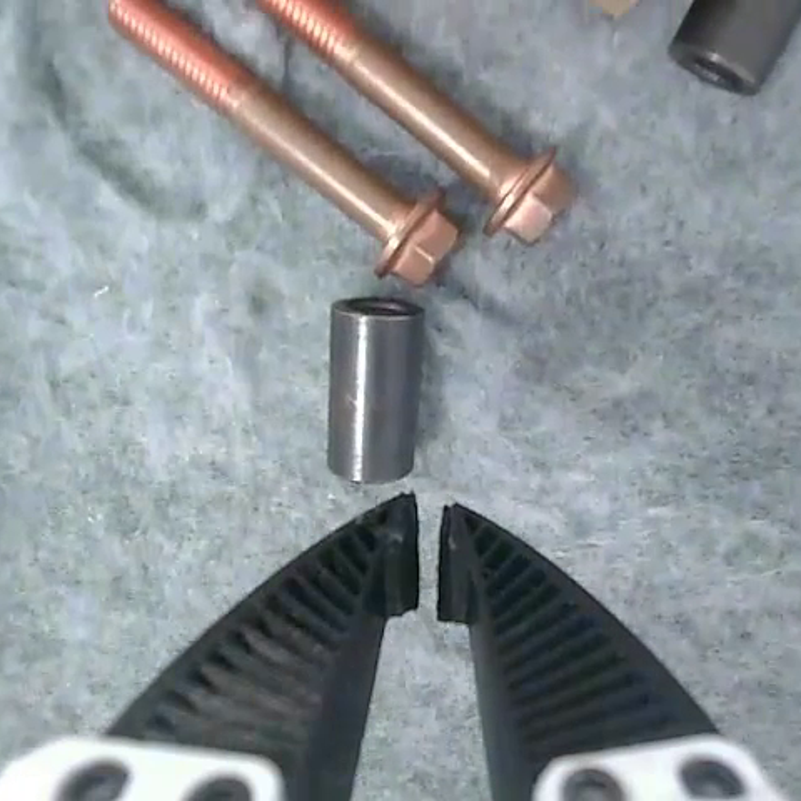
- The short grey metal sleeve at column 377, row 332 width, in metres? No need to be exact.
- I'd say 0.02 metres.
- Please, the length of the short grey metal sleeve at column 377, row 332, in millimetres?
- 37 millimetres, roughly.
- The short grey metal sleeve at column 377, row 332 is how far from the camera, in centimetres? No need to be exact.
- The camera is 14 centimetres from the short grey metal sleeve at column 377, row 332.
